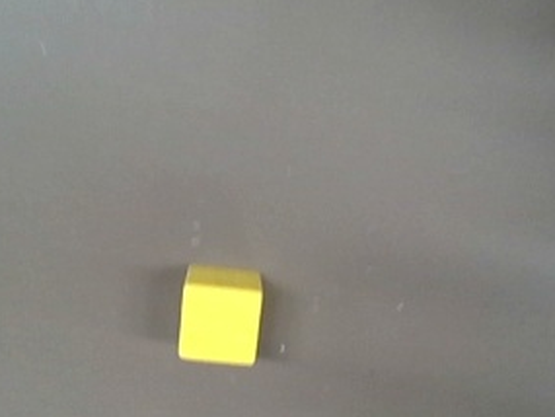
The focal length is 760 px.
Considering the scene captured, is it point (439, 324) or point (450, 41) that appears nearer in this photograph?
point (450, 41)

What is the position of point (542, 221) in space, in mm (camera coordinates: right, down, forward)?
(178, 9, 510)

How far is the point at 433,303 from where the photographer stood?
51.9 cm

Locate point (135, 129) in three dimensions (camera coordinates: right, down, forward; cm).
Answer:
(-9.3, -5.1, 49.5)

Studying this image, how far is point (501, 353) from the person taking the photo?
1.726 ft

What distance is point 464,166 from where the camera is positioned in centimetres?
50.3

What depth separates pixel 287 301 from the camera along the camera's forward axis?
1.698 ft

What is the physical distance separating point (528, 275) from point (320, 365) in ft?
0.512

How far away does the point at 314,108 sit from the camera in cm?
49.5

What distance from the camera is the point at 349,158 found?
0.501 m

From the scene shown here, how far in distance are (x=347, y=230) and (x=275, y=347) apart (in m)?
0.097

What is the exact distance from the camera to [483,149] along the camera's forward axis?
0.501m

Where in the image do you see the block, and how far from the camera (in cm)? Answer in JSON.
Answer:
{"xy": [221, 316], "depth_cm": 46.7}

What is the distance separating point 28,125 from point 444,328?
31.2cm

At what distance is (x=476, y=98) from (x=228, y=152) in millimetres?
164

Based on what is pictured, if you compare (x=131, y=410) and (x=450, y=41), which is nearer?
(x=450, y=41)

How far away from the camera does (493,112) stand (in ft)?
1.628
